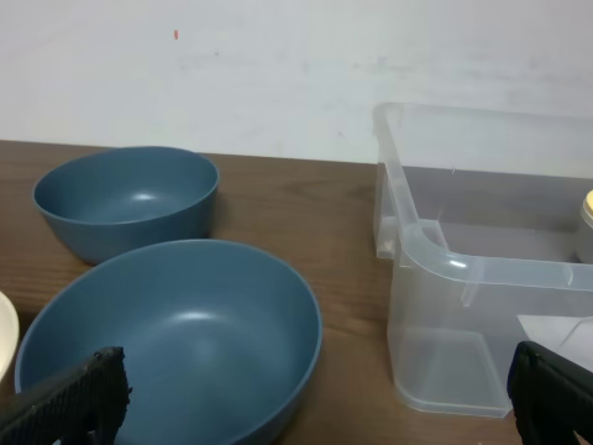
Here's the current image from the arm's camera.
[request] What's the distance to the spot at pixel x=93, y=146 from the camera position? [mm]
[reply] About 626 millimetres.
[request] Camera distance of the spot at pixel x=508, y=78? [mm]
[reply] About 530 millimetres.
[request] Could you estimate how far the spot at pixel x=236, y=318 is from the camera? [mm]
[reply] About 318 millimetres.
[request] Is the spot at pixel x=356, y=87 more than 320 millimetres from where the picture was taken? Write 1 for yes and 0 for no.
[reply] 1
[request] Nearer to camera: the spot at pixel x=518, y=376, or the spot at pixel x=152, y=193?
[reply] The spot at pixel x=518, y=376.
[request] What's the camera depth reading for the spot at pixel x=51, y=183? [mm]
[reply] About 392 millimetres.
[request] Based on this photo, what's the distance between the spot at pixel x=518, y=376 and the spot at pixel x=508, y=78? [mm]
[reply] About 547 millimetres.
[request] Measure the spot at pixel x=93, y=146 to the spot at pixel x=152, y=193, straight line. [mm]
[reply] About 223 millimetres.
